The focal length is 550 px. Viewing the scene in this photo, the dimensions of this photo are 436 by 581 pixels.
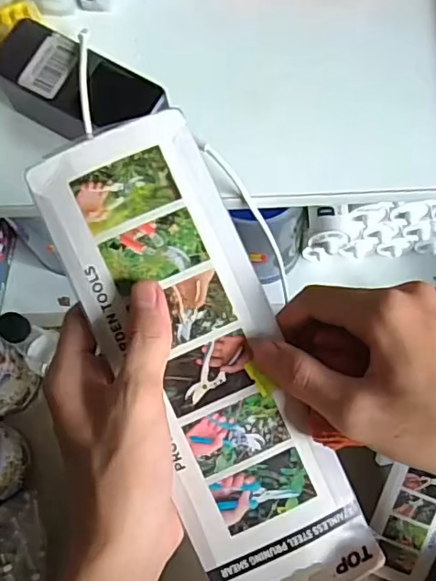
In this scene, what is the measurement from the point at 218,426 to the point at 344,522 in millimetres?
86

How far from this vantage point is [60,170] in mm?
304

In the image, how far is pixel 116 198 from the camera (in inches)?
11.72

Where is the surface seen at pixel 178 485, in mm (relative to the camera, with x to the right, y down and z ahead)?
(-21, 103, 280)

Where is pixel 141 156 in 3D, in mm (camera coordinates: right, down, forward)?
(-37, -65, 300)

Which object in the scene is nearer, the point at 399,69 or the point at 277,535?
the point at 277,535

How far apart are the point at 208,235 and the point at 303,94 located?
34.8 cm

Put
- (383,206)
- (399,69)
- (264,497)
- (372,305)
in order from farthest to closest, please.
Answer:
(383,206)
(399,69)
(264,497)
(372,305)

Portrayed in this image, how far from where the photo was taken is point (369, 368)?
253 mm

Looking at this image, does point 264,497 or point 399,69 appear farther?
point 399,69

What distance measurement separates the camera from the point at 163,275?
29.3cm

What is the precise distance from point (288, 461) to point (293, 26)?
44.7 cm

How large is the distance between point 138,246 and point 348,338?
11.7 centimetres

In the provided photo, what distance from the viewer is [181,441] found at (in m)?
0.28

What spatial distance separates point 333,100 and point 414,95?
7.9 centimetres

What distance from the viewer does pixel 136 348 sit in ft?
0.88

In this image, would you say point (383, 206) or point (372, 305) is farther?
point (383, 206)

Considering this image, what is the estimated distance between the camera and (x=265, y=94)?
1.936ft

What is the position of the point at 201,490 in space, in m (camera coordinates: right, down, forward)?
(-0.009, 0.106, 0.278)

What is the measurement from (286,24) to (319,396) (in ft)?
1.43

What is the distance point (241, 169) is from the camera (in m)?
0.60

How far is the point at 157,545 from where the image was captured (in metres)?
0.25

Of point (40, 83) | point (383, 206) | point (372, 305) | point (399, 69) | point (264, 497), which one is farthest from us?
point (383, 206)
